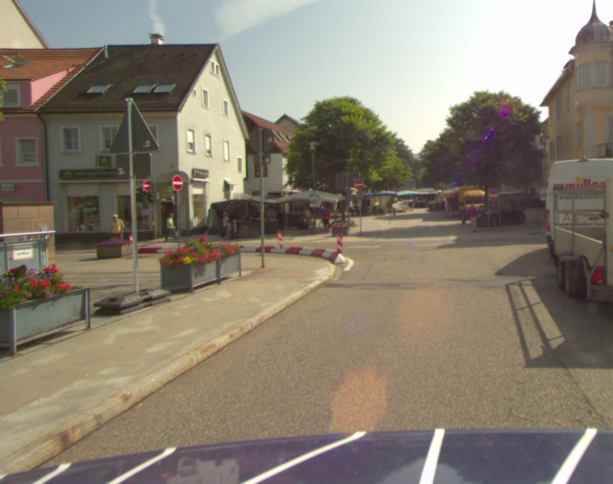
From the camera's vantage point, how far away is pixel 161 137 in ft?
97.3

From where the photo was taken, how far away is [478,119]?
30967 mm

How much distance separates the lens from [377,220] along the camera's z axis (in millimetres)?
40898

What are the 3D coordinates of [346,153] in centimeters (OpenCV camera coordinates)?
(296, -607, 3129)

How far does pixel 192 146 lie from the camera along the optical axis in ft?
103

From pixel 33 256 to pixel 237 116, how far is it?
29.2 m

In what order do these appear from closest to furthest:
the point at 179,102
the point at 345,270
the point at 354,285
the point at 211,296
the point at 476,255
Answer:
the point at 211,296 < the point at 354,285 < the point at 345,270 < the point at 476,255 < the point at 179,102

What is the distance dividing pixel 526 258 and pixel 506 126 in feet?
63.3

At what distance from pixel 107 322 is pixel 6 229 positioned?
5303 mm

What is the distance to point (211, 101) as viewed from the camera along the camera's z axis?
3392cm

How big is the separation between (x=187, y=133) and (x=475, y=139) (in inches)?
713

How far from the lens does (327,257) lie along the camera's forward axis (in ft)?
50.1

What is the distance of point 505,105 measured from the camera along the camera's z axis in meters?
28.7

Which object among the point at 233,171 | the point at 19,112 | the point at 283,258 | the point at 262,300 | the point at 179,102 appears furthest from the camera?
the point at 233,171

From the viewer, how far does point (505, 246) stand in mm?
16730

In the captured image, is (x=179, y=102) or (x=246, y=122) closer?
(x=179, y=102)

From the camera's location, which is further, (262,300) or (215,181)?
(215,181)

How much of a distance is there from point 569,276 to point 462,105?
28936 mm

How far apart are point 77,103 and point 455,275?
91.8ft

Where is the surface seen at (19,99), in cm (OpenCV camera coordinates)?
(-1575, -849, 3175)

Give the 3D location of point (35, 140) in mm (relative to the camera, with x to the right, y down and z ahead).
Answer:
(-14840, -6137, 31659)

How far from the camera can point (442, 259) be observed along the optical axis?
13.5m

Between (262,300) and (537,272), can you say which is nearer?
(262,300)
